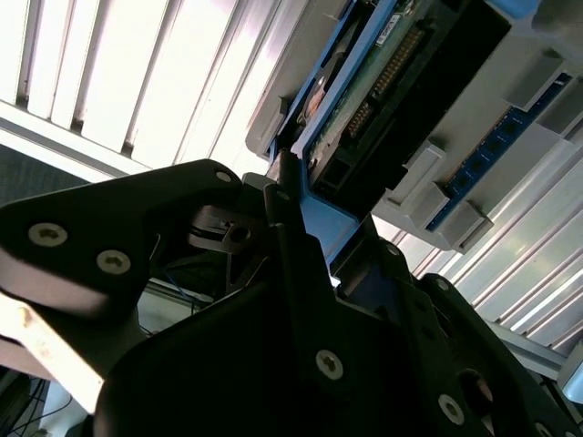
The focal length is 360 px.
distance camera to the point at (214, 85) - 25.8 cm
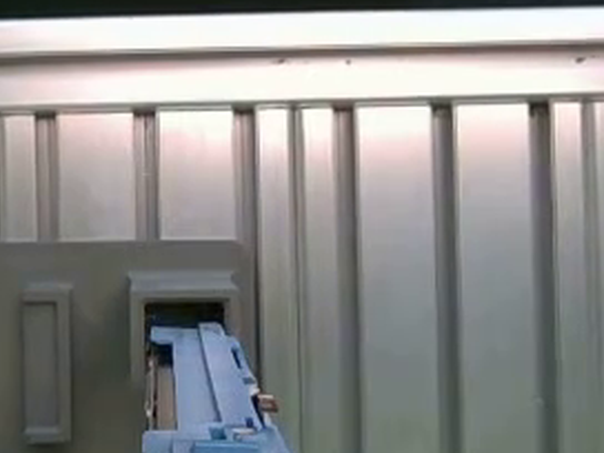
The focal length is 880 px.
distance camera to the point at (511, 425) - 37.4 cm
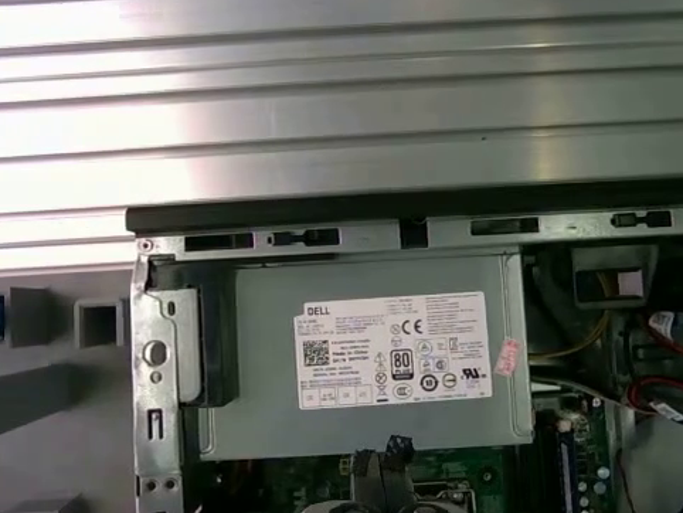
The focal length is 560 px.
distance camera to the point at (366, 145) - 39.1 cm
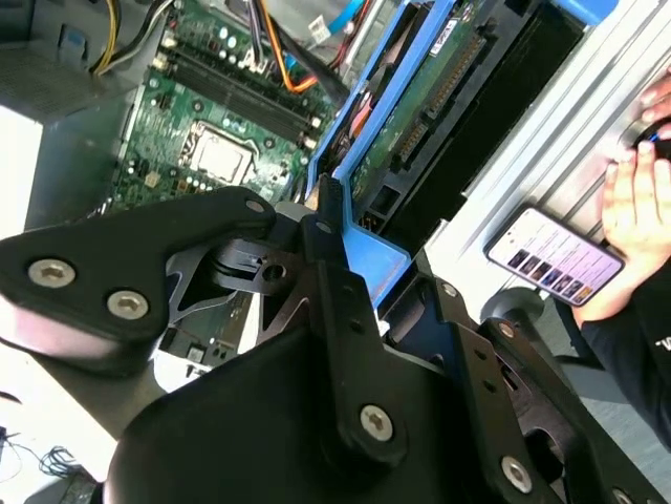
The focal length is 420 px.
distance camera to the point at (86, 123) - 32.5 cm
